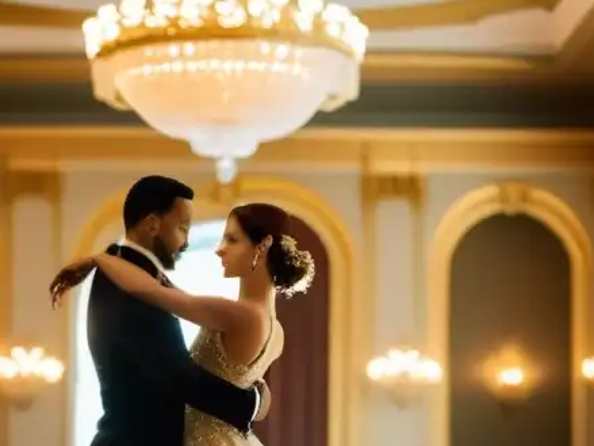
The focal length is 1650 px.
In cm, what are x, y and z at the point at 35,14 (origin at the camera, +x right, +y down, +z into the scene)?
(-242, -193, 1534)

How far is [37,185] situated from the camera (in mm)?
16808

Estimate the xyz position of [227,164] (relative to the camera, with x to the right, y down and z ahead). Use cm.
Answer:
(-57, -48, 1359)

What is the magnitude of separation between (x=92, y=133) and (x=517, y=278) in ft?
15.2

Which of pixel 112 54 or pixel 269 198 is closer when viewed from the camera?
pixel 112 54

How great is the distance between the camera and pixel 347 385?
16.7 metres

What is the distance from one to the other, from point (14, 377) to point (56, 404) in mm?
573

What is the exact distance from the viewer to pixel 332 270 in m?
16.9

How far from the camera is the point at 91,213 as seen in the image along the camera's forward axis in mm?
16827

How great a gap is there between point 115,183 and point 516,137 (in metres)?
4.12

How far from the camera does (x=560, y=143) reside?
56.1ft

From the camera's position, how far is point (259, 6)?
10395mm

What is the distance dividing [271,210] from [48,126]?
501 inches

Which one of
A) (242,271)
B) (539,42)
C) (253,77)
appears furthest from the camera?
(539,42)

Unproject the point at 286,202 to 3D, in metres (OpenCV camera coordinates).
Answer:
(-0.11, -0.21, 16.97)

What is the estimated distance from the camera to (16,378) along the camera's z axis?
644 inches

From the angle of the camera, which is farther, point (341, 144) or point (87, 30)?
point (341, 144)

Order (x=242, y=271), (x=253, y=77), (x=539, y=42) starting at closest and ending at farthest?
(x=242, y=271) → (x=253, y=77) → (x=539, y=42)

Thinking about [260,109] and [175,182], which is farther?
[260,109]

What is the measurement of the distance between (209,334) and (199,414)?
211 millimetres

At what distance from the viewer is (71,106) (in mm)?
16787

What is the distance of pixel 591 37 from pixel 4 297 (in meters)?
6.41

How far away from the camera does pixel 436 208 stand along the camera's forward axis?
55.8ft
